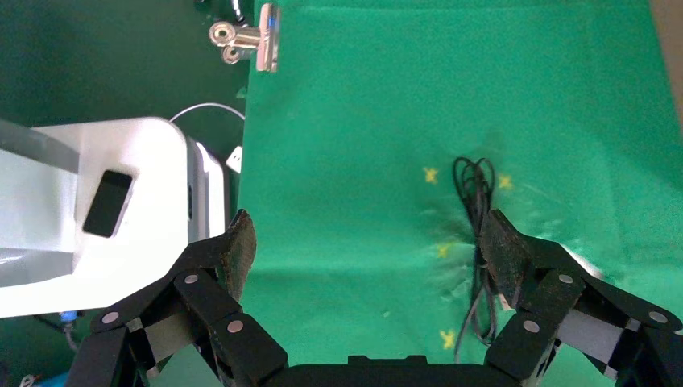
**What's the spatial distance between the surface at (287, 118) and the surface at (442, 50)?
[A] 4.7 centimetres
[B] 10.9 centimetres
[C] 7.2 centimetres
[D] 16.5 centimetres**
D

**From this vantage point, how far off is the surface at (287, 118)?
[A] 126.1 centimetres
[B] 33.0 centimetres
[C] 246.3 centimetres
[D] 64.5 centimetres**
B

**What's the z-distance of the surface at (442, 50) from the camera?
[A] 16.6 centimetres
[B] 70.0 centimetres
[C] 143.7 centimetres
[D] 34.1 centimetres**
D

